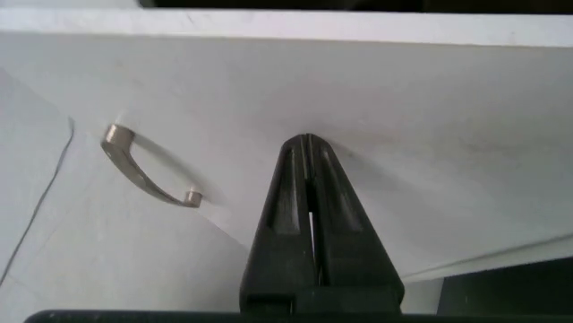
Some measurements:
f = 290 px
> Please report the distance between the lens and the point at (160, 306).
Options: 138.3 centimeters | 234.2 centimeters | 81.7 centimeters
81.7 centimeters
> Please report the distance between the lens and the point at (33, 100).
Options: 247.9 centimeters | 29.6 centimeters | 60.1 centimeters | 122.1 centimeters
122.1 centimeters
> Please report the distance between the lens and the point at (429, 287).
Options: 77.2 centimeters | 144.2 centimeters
77.2 centimeters
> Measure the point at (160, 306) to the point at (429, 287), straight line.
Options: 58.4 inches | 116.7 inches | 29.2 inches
29.2 inches
